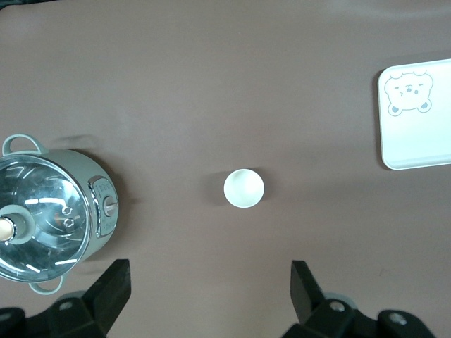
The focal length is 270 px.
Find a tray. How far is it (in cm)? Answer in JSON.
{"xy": [414, 91], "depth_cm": 58.1}
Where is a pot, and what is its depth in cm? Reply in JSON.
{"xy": [58, 196], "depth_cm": 54.4}
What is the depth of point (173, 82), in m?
0.594
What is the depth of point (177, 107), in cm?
60.0
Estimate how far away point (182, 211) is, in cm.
62.6
